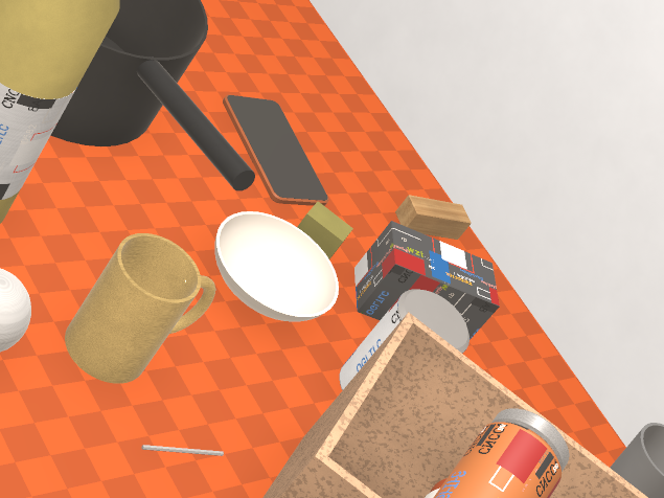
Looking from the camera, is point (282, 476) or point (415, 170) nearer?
point (282, 476)

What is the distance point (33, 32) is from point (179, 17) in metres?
0.372

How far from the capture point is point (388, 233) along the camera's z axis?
1.364m

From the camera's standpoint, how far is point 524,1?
164.7 cm

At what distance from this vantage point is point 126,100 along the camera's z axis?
1297 mm

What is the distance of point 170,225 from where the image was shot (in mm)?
1310

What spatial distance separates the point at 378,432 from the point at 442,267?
0.798ft

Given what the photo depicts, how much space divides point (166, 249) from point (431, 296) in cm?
25.3

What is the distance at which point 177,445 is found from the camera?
1.129 metres

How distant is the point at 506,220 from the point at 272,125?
348 millimetres

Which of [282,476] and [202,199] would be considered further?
[202,199]

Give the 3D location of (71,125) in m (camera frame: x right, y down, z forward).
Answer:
(-0.238, -0.113, 1.301)

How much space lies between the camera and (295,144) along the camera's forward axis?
149.1cm

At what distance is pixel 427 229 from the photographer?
1511 millimetres

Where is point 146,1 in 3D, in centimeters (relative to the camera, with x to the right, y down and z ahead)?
(-18.5, -24.7, 141.9)

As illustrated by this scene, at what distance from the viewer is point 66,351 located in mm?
1137
